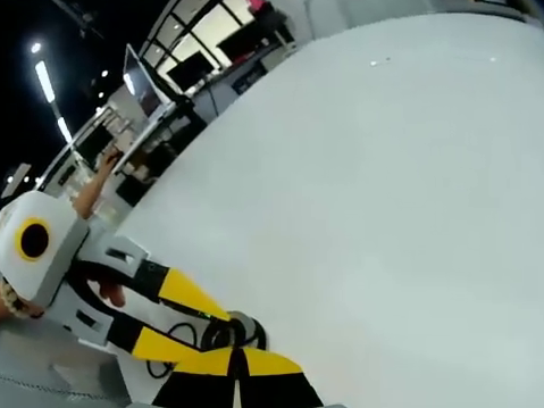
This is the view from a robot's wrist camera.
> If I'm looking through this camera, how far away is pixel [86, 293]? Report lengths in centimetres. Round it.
about 12 centimetres
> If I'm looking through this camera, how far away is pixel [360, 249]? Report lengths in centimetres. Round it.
about 15 centimetres
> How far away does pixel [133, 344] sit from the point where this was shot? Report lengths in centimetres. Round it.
about 10 centimetres
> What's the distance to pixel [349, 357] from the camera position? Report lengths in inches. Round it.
about 4 inches
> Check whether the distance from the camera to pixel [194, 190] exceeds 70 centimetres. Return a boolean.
false
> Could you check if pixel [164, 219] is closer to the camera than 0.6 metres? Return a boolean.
true
